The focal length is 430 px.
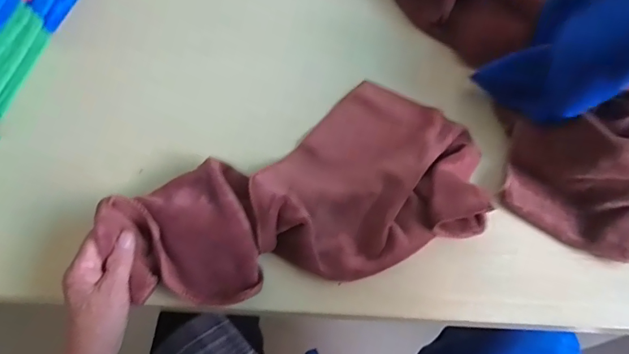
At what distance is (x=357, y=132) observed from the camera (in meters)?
0.531

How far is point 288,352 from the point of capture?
3.407ft

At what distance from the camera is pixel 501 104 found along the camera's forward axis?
1.752 ft

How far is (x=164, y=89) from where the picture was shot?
59.5cm

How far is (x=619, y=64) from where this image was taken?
0.410m

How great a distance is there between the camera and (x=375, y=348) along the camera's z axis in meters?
1.062

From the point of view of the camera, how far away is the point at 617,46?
40.4cm

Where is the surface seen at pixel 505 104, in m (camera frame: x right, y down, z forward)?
(0.232, -0.088, 0.520)

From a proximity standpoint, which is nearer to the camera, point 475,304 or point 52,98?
point 475,304

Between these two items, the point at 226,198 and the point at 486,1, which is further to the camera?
the point at 486,1

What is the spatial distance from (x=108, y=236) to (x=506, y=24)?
0.528 meters

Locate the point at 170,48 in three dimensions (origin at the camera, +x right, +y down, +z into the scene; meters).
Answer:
(-0.204, -0.182, 0.605)

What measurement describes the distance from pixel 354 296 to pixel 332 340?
678mm

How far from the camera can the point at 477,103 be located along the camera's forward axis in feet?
2.347

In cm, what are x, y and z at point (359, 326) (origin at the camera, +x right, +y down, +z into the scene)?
(11.3, 37.4, 106.9)

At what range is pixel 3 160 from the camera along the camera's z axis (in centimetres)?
65.8

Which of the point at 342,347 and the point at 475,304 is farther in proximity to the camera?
the point at 342,347

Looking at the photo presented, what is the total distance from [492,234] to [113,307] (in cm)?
38.1

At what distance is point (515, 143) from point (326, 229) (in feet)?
0.850

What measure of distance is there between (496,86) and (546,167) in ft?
0.369

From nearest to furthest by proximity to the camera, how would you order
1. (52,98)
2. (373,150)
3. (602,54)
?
(602,54) → (373,150) → (52,98)

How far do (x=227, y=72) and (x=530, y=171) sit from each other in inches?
17.75

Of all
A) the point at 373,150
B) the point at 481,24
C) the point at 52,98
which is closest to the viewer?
the point at 373,150
